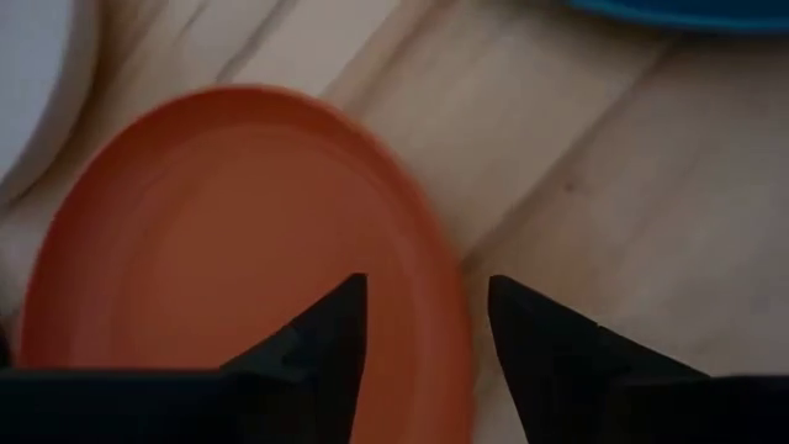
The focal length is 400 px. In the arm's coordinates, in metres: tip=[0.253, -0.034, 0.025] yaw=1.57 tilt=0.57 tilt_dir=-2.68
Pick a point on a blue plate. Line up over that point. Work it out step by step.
Blue plate: pixel (732, 20)
Where the gripper would land: (451, 294)
Offset right in the picture ≈ 0.086 m
Offset up in the picture ≈ 0.079 m
Picture right, in the arm's axes = (cos(yaw), sin(yaw)) = (cos(1.57), sin(1.57)) = (0.001, 1.000)
Picture up, in the arm's axes = (-sin(yaw), cos(yaw)) = (-1.000, 0.001)
Move = offset right * picture right + offset up * picture up = 0.086 * (0.001, 1.000) + 0.079 * (-1.000, 0.001) = (-0.079, 0.086) m
Goal = tip + move = (0.253, -0.034) + (-0.079, 0.086) = (0.174, 0.052) m
Length of the move = sqrt((-0.079)^2 + 0.086^2) = 0.117 m
Lined up to begin with (within 0.02 m)? 0.117 >= 0.02, so no
